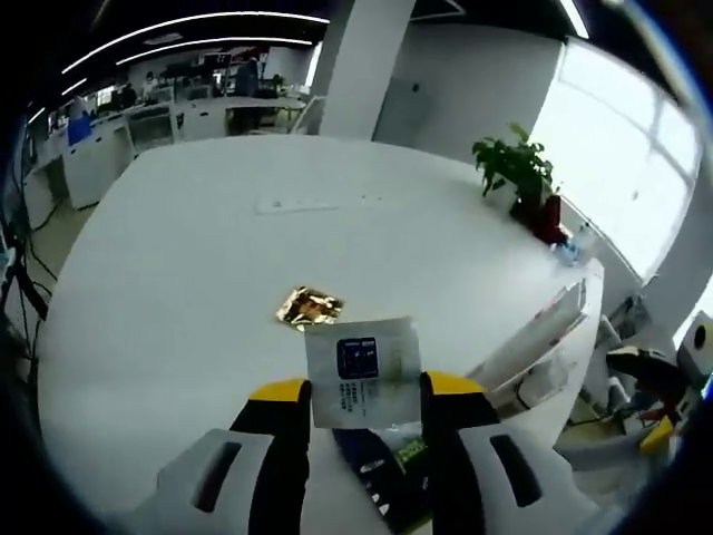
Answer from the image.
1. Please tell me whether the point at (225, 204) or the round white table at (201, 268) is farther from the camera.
the point at (225, 204)
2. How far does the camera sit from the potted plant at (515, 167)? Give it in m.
0.666 m
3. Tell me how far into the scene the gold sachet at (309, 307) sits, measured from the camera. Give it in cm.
27.8 cm
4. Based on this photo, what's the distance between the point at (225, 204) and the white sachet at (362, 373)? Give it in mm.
425 mm
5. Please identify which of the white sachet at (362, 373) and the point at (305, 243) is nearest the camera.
the white sachet at (362, 373)
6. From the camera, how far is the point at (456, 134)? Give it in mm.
2307 mm
